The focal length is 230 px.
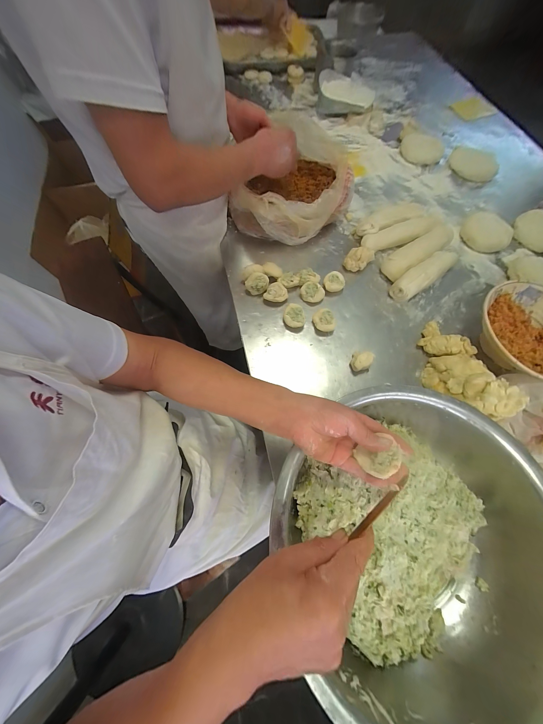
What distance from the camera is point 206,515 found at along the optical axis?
0.383 metres

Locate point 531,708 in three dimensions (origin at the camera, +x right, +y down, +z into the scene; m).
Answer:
(0.274, 0.366, 0.241)

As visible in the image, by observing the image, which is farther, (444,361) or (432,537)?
(444,361)

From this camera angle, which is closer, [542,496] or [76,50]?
[76,50]

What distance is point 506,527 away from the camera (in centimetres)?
37.2

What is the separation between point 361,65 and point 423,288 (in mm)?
1228

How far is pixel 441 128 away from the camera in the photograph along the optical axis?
0.804 meters

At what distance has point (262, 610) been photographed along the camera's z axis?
0.181 metres

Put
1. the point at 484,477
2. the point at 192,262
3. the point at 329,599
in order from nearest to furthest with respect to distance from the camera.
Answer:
the point at 329,599, the point at 484,477, the point at 192,262

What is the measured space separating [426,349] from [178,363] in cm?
49.1

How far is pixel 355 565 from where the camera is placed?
0.661 ft

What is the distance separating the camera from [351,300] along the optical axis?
54.2 cm

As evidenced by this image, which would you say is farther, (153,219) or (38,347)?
(153,219)

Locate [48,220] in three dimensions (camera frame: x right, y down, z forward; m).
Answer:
(-1.062, -0.675, 1.087)

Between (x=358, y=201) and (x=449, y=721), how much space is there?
38.03 inches

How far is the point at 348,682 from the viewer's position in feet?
0.825

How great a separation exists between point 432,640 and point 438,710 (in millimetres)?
68

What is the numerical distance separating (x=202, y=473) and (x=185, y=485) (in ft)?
0.105

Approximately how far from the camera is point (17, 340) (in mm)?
186

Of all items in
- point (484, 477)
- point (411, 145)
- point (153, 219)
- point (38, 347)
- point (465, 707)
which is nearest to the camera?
point (38, 347)

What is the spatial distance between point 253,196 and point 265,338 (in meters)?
0.348

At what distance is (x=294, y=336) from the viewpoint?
20.24 inches

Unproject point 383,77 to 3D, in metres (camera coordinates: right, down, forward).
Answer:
(0.501, -1.275, 1.021)
